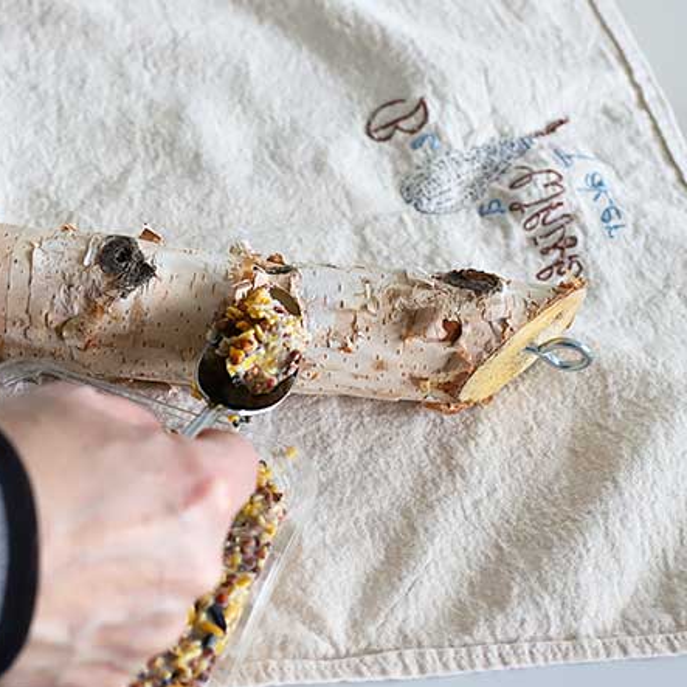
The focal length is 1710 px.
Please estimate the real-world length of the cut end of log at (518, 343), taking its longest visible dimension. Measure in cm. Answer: Roughly 6.9 centimetres
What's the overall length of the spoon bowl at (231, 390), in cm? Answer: Roughly 6.3 centimetres
